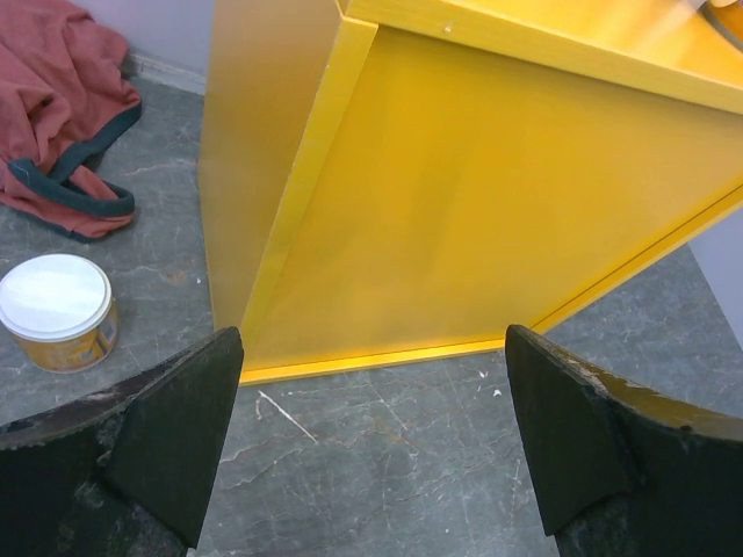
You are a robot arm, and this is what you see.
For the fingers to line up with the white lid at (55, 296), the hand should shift 21.8cm to the left.
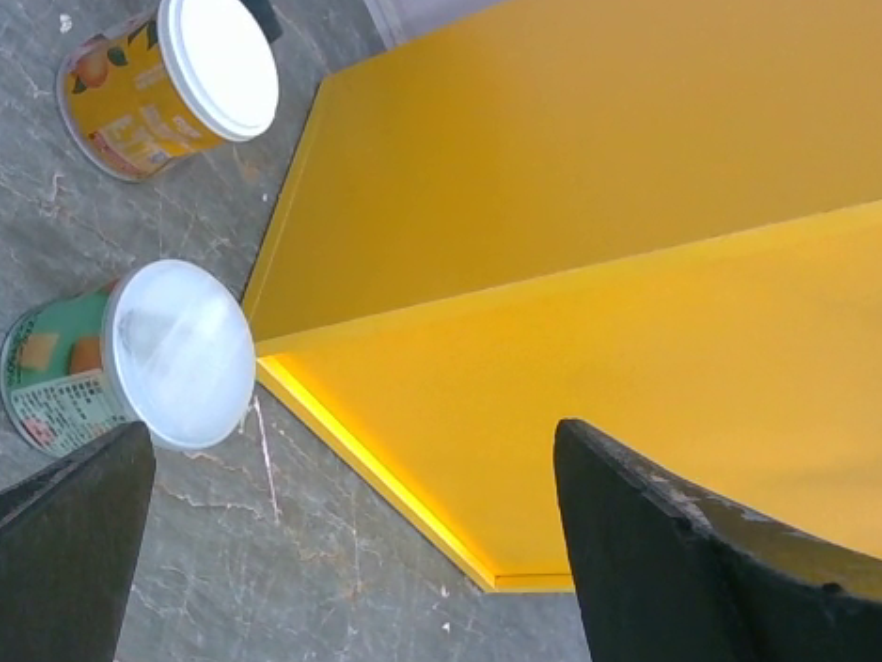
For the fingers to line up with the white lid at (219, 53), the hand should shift 5.4cm to the left.
